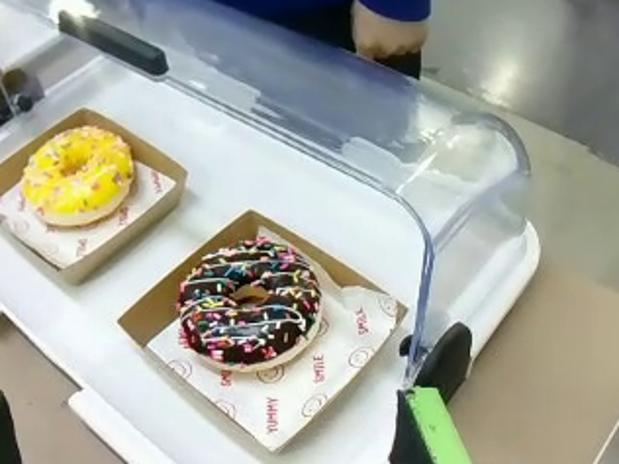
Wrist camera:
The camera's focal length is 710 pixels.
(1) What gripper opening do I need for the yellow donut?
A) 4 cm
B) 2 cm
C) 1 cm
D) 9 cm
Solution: D) 9 cm
